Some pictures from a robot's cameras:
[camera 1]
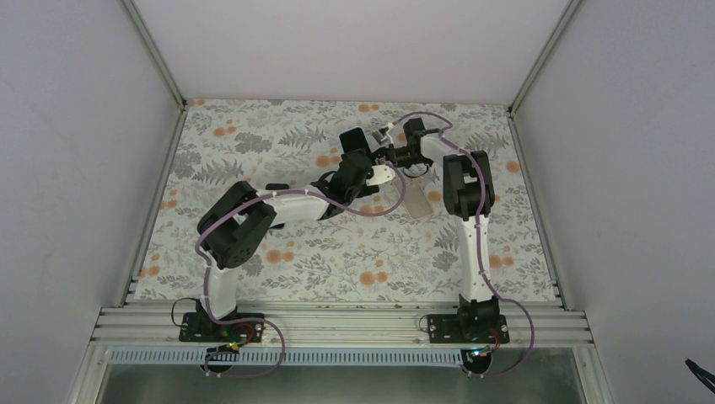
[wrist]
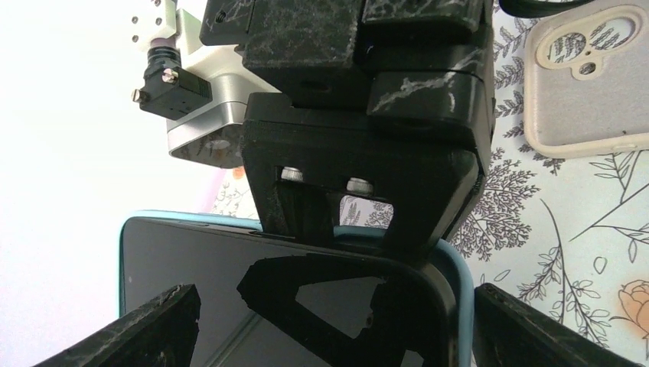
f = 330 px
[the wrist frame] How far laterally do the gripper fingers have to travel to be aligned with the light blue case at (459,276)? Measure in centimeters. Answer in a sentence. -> To line the gripper up with the light blue case at (459,276), it needs to move 3.3 cm right.
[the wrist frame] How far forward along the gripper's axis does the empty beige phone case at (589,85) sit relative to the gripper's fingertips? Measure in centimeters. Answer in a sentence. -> Measured along the approach axis, the fingertips are short of the empty beige phone case at (589,85) by 8.9 cm.
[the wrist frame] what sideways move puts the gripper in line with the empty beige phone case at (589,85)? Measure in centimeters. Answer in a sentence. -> The sideways correction needed to align the end effector with the empty beige phone case at (589,85) is 12.1 cm right.
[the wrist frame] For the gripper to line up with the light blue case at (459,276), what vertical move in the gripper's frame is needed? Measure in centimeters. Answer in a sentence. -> Aligning the fingers with the light blue case at (459,276), as seen in the wrist camera, takes a vertical move of 1.4 cm up.
